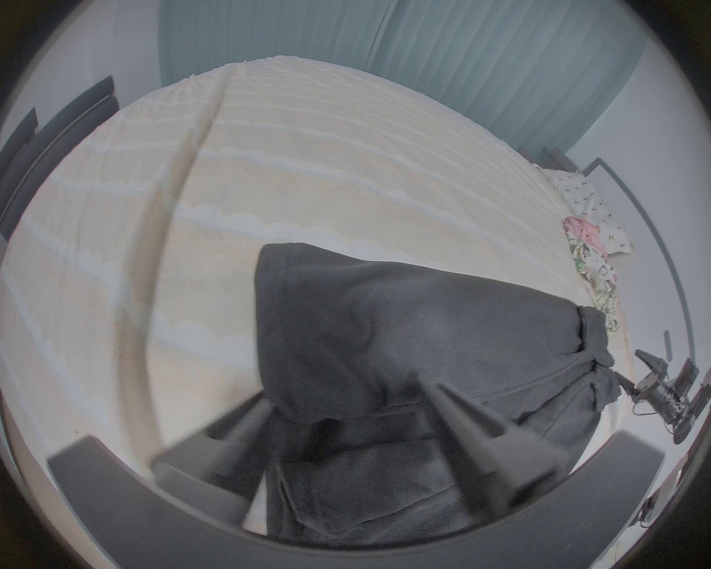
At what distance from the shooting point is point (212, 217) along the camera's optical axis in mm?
108

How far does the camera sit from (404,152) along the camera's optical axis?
22.0 centimetres

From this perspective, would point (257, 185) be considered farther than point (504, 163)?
No

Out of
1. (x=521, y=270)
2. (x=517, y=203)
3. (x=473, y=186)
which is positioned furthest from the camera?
(x=517, y=203)

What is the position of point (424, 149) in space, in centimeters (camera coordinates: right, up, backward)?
(10.8, 20.8, -24.7)

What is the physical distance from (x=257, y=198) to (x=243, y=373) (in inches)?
4.56

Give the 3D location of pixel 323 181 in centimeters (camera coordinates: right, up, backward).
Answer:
(-2.6, 8.7, -15.0)

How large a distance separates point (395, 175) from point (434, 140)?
8.29 inches

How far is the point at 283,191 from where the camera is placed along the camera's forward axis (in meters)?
0.133

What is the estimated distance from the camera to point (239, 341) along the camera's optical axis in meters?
0.086

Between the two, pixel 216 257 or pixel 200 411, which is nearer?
pixel 200 411

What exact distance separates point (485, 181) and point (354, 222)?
0.305 meters

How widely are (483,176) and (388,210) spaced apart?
283 millimetres

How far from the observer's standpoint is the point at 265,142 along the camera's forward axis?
0.156m

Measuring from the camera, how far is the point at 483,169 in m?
0.311

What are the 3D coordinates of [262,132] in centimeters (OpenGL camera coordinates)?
(-10.1, 16.9, -16.4)

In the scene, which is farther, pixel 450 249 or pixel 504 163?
pixel 504 163

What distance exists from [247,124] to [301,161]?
0.361 ft

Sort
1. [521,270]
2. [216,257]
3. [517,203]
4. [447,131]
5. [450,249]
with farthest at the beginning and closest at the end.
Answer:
[447,131] > [517,203] > [521,270] > [450,249] > [216,257]

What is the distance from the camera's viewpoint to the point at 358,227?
13.8 centimetres

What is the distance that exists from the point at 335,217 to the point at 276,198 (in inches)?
1.84

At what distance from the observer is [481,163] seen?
32.6 centimetres

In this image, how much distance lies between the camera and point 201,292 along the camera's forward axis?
3.49 inches
